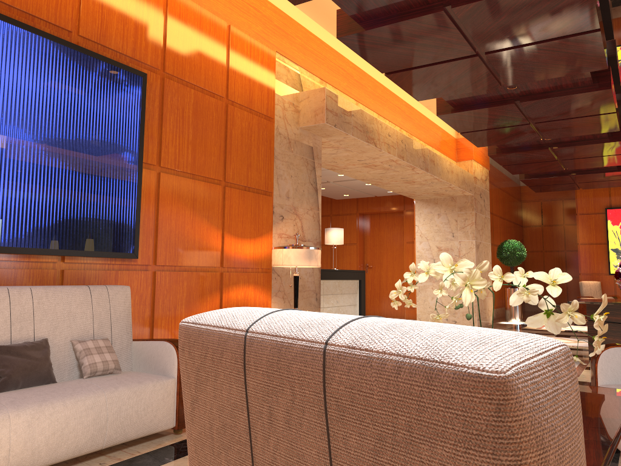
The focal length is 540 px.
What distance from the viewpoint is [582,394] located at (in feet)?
8.01

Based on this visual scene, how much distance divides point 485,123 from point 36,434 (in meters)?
7.03

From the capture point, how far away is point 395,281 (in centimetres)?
1377

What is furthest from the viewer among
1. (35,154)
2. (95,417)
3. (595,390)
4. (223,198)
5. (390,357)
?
(223,198)

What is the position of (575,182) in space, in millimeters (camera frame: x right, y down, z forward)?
(6336, -696, 12832)

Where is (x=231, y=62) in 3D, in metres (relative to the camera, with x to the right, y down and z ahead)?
(-0.77, -1.44, 5.21)

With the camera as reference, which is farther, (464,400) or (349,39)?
(349,39)

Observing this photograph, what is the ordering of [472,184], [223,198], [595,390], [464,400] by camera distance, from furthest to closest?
1. [472,184]
2. [223,198]
3. [595,390]
4. [464,400]

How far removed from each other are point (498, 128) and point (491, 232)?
600cm

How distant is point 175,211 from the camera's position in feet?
14.7

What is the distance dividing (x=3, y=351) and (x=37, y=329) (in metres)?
0.25

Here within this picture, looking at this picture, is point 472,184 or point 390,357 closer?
point 390,357

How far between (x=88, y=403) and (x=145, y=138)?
6.97 ft

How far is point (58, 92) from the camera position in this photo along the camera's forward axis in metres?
3.58

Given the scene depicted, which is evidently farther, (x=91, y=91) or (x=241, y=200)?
(x=241, y=200)

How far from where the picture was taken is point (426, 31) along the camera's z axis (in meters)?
4.99

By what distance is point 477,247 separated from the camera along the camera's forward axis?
11.3 meters

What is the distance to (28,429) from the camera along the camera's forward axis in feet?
8.48

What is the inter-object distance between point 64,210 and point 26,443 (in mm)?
1519

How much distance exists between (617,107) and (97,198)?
7.24 m

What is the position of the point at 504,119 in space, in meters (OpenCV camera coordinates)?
(2.79, -1.32, 7.74)

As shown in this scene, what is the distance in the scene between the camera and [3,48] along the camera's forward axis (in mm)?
3283

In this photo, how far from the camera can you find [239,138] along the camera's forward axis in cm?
525
